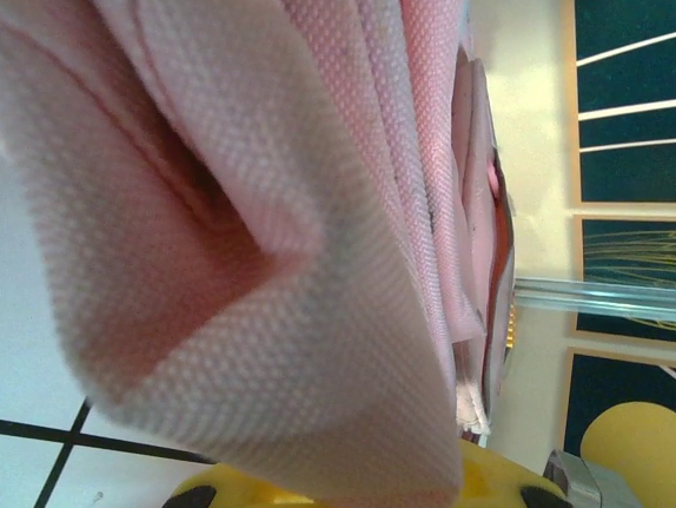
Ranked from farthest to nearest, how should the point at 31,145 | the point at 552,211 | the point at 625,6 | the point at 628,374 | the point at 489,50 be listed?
the point at 628,374
the point at 552,211
the point at 489,50
the point at 625,6
the point at 31,145

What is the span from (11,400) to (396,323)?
0.452 ft

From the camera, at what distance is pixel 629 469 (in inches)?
27.18

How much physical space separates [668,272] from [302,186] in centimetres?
82.9

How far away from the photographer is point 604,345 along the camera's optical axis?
78.4cm

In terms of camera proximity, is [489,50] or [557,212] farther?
[557,212]

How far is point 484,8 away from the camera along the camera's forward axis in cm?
40.8

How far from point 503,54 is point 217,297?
0.464 m

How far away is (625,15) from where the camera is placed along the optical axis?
378 mm

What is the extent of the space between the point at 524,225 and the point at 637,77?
0.995 feet

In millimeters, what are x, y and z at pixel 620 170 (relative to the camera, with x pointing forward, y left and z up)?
(537, -331, 98)

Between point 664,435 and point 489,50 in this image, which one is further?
point 664,435

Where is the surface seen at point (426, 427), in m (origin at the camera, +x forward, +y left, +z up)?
(0.062, -0.012, -0.023)

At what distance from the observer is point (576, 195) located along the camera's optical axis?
603mm

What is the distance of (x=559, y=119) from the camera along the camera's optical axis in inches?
19.52

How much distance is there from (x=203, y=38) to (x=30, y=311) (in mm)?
127

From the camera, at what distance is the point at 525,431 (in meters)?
0.770

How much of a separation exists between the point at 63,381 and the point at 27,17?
0.132 metres

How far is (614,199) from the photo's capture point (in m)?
0.588

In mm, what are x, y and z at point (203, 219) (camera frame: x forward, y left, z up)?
(64, 18, 5)

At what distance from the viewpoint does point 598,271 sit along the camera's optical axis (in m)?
0.763

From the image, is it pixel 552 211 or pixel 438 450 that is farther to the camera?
pixel 552 211

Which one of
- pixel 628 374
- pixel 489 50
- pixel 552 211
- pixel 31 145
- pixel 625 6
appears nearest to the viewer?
pixel 31 145
